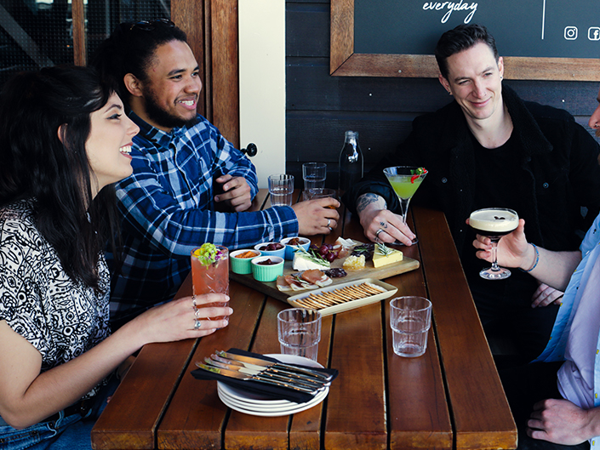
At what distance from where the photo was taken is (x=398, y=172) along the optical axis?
7.74 feet

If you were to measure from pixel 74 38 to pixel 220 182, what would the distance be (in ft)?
3.72

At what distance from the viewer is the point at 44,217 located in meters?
1.51

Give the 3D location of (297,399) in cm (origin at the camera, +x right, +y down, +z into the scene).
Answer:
(0, 31, 112)

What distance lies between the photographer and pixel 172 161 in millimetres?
2377

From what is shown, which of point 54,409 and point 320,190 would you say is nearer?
point 54,409

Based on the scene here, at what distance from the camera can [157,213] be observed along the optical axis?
205 cm

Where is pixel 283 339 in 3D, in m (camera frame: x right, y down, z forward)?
(-0.03, 0.25, 1.37)

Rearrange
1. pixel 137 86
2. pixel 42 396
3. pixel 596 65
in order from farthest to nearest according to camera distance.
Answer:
1. pixel 596 65
2. pixel 137 86
3. pixel 42 396

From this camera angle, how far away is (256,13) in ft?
9.46

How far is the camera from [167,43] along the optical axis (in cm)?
232

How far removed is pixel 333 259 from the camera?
190 cm

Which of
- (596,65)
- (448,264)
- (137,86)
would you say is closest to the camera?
(448,264)

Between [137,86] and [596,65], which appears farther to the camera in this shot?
[596,65]

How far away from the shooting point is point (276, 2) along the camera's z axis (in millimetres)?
2871

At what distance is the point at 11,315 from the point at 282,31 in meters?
1.95

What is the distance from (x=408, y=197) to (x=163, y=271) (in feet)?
3.04

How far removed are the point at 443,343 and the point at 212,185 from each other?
148cm

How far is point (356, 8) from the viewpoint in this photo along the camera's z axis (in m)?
2.83

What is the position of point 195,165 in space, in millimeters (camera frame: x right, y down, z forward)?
(-409, -233, 2494)

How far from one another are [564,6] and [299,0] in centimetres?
119

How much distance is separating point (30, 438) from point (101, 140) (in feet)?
2.48

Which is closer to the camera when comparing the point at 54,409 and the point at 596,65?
the point at 54,409
